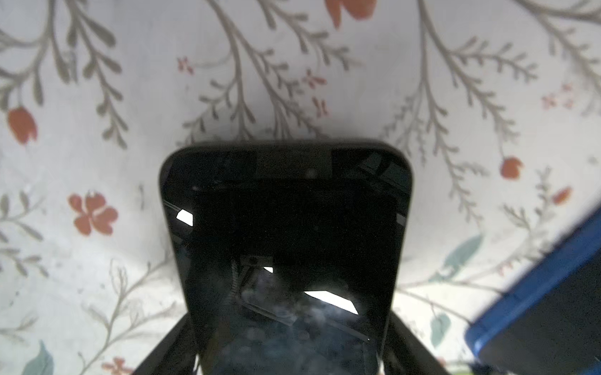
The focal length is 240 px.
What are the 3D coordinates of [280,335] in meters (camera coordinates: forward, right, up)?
(0.086, -0.008, -0.050)

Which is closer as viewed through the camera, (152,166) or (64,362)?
(152,166)

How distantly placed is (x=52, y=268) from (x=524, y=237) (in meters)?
0.188

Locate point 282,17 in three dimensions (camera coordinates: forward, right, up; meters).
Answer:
(0.065, -0.005, 0.043)

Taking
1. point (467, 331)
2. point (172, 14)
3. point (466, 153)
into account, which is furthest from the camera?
point (467, 331)

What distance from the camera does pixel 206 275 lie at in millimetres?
77

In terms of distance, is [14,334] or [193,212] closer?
[193,212]

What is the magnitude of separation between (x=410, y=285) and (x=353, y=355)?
0.038 meters

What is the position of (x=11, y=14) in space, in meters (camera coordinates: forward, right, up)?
(0.057, -0.075, 0.042)

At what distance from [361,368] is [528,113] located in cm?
10.2

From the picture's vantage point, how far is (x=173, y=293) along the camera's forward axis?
9.6 centimetres

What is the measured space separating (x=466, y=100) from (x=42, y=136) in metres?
0.132

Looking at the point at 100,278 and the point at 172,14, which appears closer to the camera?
the point at 172,14

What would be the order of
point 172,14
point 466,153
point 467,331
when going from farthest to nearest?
point 467,331 → point 466,153 → point 172,14

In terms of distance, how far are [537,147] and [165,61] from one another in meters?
0.124

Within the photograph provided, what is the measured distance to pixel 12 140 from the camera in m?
0.068

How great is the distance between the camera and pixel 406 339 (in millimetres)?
79

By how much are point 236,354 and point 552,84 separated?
0.137 metres

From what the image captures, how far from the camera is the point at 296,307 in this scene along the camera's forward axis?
82mm

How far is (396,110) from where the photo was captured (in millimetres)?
78

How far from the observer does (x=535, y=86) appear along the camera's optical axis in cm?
8.0

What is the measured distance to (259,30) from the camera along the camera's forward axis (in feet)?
0.214

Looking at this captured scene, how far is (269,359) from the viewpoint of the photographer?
90mm
